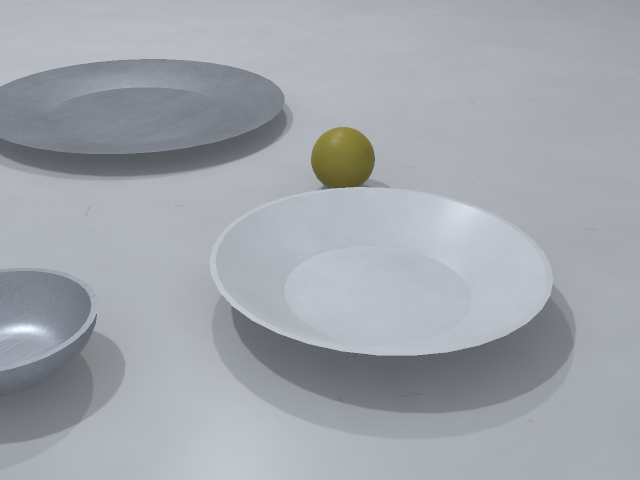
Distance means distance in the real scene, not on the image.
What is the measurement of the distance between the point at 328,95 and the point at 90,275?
355mm

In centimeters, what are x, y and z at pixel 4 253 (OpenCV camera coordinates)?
(-18.0, 0.8, 45.5)

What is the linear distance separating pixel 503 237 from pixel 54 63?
21.55 inches

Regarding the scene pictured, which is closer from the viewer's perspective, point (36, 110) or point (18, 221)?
point (18, 221)

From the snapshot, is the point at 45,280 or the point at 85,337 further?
the point at 45,280

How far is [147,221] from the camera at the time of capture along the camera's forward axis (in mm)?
495

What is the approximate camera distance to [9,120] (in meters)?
0.617

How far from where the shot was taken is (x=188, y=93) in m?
0.712

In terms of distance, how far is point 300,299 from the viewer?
410mm

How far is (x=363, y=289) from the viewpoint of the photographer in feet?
1.378

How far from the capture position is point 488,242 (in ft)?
1.454

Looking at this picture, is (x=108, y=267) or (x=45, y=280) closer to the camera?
(x=45, y=280)

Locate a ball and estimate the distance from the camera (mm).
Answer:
[342, 158], 513 mm

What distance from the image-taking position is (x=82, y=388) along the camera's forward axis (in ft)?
1.146

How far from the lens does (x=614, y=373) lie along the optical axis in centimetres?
36.6

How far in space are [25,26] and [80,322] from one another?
26.91 inches

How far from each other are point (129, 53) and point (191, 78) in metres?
0.146

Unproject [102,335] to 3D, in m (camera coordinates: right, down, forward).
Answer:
(-0.105, 0.046, 0.385)
